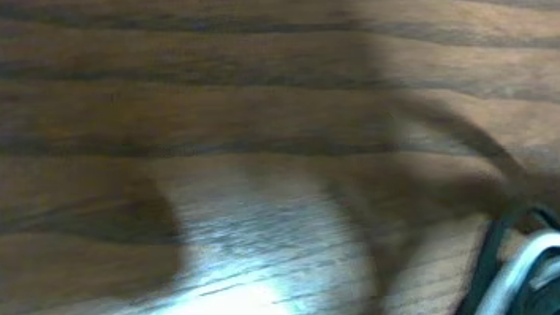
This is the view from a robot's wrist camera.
1. Please give distance of the point at (525, 304) from the point at (208, 24). Report lengths in millimeters. Just the number.
97
2. distance from camera to the point at (424, 163) in millimeters? Just the number.
122
3. From the camera, how far is the point at (525, 304) in millimeters? Just the number.
118
